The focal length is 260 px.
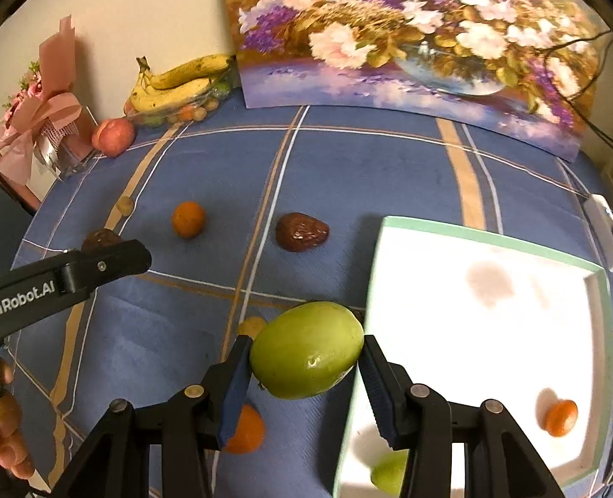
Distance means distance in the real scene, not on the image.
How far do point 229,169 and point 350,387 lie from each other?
0.866ft

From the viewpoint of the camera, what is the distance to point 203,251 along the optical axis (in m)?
0.244

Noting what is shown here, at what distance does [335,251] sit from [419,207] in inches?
3.75

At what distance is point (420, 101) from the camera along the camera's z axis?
12.14 inches

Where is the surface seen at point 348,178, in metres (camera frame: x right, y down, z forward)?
(0.044, -0.074, 0.265)

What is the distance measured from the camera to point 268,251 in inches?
9.22

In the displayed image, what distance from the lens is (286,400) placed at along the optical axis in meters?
0.170

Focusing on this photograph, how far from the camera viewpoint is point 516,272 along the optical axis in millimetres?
194

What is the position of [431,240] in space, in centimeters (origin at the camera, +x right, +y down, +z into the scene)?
(11.0, -0.9, 21.2)

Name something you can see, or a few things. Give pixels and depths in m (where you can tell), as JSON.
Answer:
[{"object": "white tray", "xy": [596, 275]}, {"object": "green fruit", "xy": [307, 350], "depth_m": 0.088}, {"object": "small orange fruit", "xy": [561, 417]}]

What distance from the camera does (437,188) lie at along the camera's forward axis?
24.6 centimetres

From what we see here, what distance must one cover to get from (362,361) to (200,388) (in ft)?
0.212

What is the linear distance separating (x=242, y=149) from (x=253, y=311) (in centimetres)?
21.0

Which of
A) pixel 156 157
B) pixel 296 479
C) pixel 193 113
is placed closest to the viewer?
pixel 296 479

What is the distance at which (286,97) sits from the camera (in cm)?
34.9

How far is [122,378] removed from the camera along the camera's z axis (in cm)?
18.4

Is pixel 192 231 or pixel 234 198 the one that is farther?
pixel 234 198

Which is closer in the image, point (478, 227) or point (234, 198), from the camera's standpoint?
point (478, 227)
